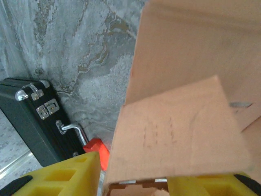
the case near 29,118 separation from fingertips: 287 millimetres
